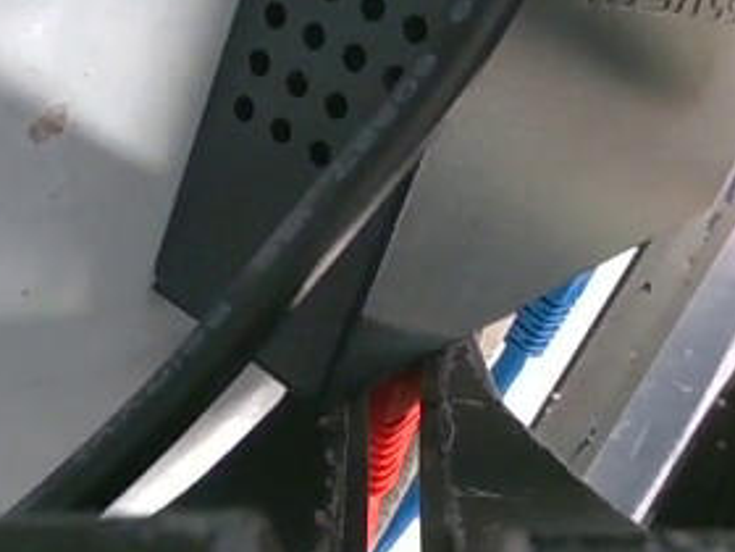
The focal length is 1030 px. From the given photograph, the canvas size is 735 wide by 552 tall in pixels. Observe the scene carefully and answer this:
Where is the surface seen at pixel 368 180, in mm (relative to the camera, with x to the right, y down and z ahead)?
(0, -8, 85)

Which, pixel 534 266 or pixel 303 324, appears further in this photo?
pixel 534 266

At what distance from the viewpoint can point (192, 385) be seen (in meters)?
0.083

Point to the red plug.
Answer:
[395,463]

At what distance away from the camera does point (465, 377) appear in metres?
0.114

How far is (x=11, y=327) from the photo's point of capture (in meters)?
0.099

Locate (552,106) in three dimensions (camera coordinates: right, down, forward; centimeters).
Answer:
(2.1, -1.9, 11.4)

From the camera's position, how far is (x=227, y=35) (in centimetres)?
10.2

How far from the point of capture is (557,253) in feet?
0.470

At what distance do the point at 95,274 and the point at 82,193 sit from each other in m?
0.011

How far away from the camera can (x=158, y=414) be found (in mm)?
83

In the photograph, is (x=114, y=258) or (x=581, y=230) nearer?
(x=114, y=258)

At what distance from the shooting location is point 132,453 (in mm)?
83

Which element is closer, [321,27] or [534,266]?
[321,27]

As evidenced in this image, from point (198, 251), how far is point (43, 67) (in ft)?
0.100

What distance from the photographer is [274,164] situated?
4.08 inches

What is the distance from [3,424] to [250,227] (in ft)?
0.105

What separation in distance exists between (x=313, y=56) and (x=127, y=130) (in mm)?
19
